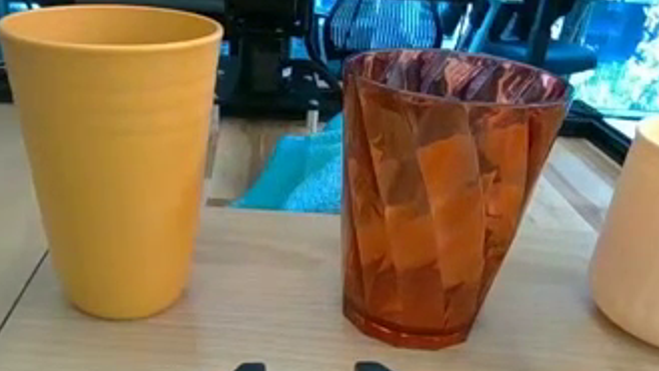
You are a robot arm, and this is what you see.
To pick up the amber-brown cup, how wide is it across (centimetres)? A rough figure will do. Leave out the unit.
7
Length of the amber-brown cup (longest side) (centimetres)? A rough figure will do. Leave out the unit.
13
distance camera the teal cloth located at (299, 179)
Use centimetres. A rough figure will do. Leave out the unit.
49
